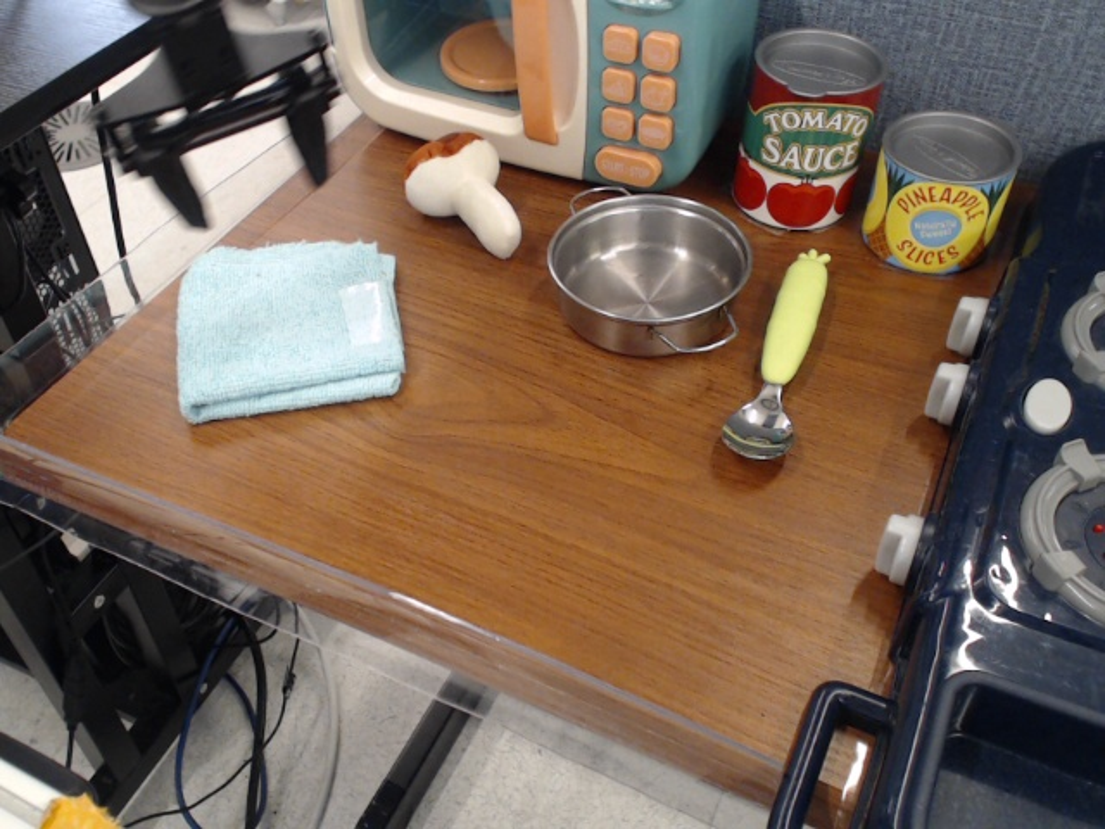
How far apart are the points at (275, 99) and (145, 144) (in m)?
0.057
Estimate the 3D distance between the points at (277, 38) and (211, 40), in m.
0.039
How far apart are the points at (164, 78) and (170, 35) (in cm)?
3.6
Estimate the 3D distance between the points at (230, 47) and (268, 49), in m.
0.027
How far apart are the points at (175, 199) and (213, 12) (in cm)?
8.7
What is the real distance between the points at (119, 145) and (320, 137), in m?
0.082
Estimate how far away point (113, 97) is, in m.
0.427
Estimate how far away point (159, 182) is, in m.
0.443
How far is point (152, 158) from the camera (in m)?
0.432
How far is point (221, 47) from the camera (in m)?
0.412
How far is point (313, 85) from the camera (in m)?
0.446
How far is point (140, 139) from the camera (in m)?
0.433
